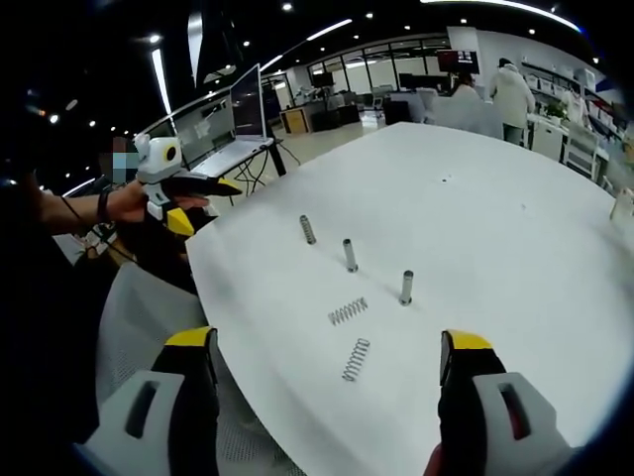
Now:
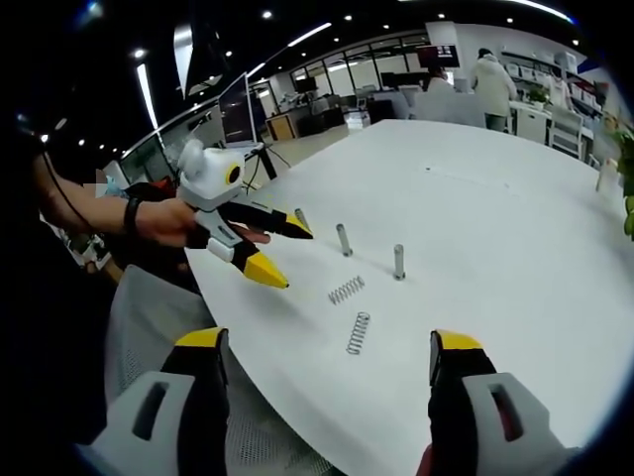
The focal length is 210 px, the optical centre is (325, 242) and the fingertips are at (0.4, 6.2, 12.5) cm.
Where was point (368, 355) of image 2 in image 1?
[365, 382]
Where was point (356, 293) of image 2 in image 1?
[357, 314]
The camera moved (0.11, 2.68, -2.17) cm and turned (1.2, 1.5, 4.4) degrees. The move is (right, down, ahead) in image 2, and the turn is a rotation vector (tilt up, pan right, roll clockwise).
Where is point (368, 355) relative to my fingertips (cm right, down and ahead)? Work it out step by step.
Same point in image 1: (365, 382)
Lens distortion: too large to triangulate
Estimated depth ≈ 21.4 cm
Right of the camera ≈ 4.9 cm
Down from the camera ≈ 13.0 cm
Offset = (right, down, depth) - fingertips = (4.9, 13.0, 21.4) - (0.4, 6.2, 12.5) = (4.5, 6.8, 8.9) cm
Between the fingers? no
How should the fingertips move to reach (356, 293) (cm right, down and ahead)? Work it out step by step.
Same point in image 1: (357, 314)
Lens distortion: too large to triangulate
Estimated depth ≈ 28.5 cm
Right of the camera = (x - centre x) · depth / focal length = (356 - 325) · 28.5 / 210 = 4.2 cm
Down from the camera = (y - centre y) · depth / focal length = (293 - 242) · 28.5 / 210 = 6.9 cm
Offset = (right, down, depth) - fingertips = (4.2, 6.9, 28.5) - (0.4, 6.2, 12.5) = (3.8, 0.7, 16.0) cm
Between the fingers? no
